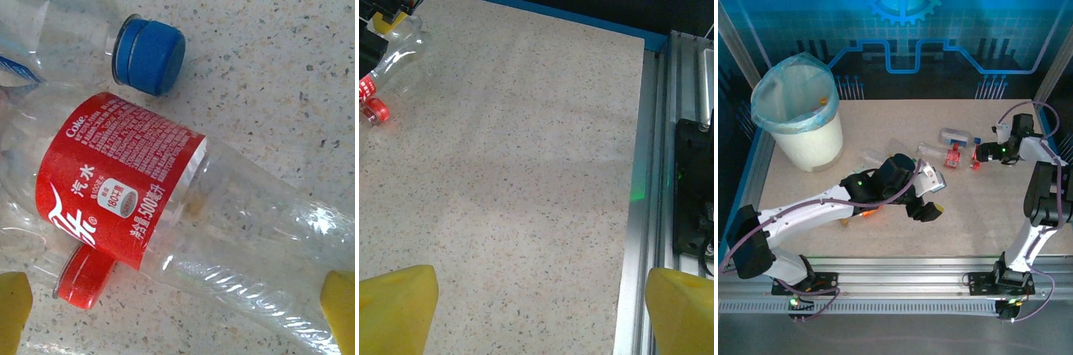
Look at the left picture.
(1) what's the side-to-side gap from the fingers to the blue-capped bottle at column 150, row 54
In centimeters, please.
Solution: left 1.1
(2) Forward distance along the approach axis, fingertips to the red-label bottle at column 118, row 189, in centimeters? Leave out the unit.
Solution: 1.6
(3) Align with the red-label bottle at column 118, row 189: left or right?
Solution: left
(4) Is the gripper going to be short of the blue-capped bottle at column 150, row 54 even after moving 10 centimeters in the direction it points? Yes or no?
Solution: no
